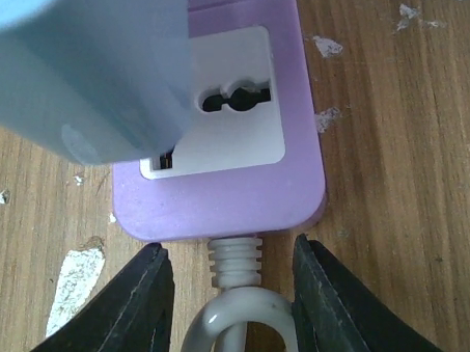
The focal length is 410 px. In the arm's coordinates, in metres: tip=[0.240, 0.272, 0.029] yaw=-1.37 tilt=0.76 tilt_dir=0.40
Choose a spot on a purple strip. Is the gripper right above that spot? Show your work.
Purple strip: at (251, 207)
Going straight down, the gripper lands at: (234, 264)
Error right in the image ≈ 0.007 m
Error up in the image ≈ 0.012 m
Image right, in the arm's axes = (cos(yaw), sin(yaw)) = (cos(-1.37), sin(-1.37)) = (0.199, -0.980)
Image up, in the arm's axes = (-sin(yaw), cos(yaw)) = (0.980, 0.199)
Move = error right × image right + error up × image up = 0.007 × (0.199, -0.980) + 0.012 × (0.980, 0.199) = (0.013, -0.004) m
New position = tip + move = (0.240, 0.272) + (0.013, -0.004) = (0.253, 0.268) m
Distance to move = √(0.013² + (-0.004)²) = 0.014 m
Lined up (within 0.02 m)? 0.014 < 0.02, so yes
